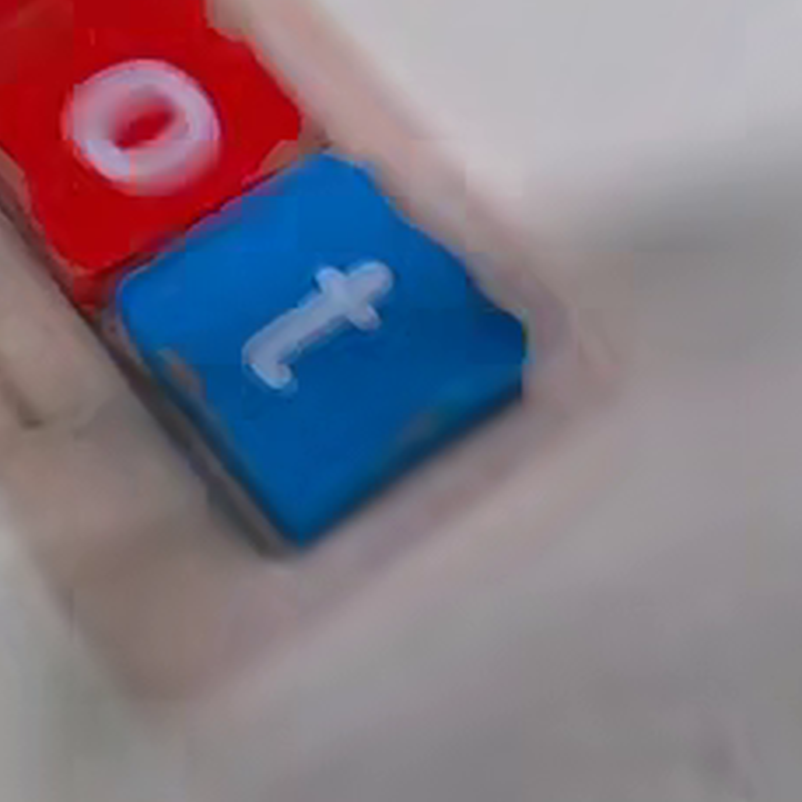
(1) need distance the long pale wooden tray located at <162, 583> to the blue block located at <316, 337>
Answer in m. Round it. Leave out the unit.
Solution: 0.03
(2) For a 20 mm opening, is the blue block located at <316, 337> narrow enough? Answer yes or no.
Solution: no
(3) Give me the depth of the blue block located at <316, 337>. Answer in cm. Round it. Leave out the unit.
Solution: 14
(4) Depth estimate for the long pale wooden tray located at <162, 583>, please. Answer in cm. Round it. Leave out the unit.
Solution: 15
